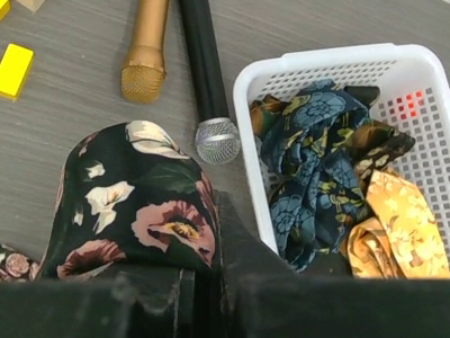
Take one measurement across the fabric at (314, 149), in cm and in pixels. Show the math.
True size ≈ 19.2 cm
Endpoints: (313, 257), (315, 82)
Size in the image = √((315 - 313)² + (257 - 82)²) = 175 px
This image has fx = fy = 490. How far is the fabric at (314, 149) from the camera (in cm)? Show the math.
Distance from the camera = focal length × true size / size in the image = 490 × 19.2 / 175 = 53.8 cm
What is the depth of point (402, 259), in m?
0.549
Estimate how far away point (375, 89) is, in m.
0.591
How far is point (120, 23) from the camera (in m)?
0.559
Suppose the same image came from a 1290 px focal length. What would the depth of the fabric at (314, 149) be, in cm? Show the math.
Distance from the camera = focal length × true size / size in the image = 1290 × 19.2 / 175 = 141.5 cm
